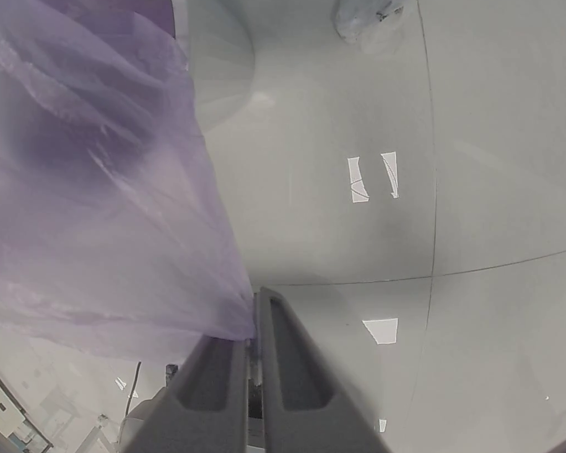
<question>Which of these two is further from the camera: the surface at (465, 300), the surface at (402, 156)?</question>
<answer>surface at (465, 300)</answer>
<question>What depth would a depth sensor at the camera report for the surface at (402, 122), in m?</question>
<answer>0.341</answer>
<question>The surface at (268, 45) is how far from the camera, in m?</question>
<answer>0.323</answer>
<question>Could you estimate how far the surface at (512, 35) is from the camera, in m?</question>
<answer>0.263</answer>
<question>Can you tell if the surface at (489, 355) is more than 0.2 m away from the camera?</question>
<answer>yes</answer>
